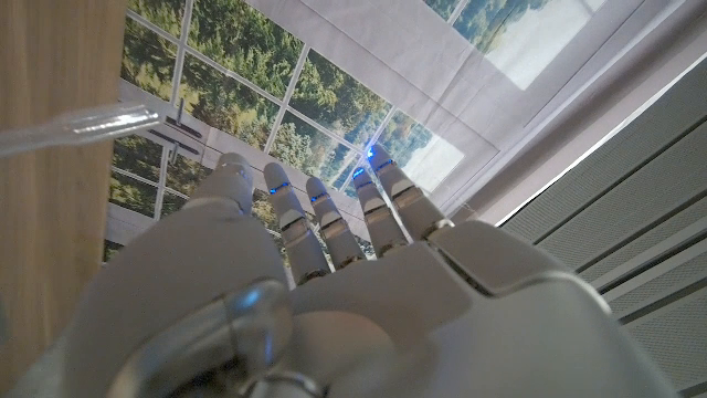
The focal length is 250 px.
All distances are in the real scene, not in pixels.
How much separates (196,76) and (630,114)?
0.834m

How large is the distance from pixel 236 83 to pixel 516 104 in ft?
1.818

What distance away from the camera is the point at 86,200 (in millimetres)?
545

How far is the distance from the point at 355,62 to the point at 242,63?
0.698 feet

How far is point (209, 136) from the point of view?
0.542 metres

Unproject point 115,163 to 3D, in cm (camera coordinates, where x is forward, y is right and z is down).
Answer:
(57.9, -54.6, -8.9)

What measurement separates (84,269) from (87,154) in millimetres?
369

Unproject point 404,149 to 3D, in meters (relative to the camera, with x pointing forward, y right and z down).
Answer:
(0.553, 0.127, -0.112)

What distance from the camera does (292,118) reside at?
521mm

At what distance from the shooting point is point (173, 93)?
49.4 centimetres

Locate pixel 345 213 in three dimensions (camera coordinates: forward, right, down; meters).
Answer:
(0.662, -0.008, 0.023)

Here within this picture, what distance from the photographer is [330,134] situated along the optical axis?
537 millimetres

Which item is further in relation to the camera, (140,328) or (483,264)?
(483,264)

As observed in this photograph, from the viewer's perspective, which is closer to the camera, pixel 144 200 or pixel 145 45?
pixel 145 45

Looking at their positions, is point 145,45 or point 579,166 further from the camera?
point 579,166

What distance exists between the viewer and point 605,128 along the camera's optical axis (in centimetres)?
48.9

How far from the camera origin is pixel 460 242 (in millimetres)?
76

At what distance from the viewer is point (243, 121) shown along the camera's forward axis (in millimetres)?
525

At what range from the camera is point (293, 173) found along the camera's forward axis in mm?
594

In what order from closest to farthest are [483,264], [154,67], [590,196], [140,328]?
[140,328] < [483,264] < [154,67] < [590,196]

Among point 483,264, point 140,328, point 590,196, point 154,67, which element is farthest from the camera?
point 590,196

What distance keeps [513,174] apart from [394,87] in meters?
0.332

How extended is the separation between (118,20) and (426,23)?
52.0 centimetres
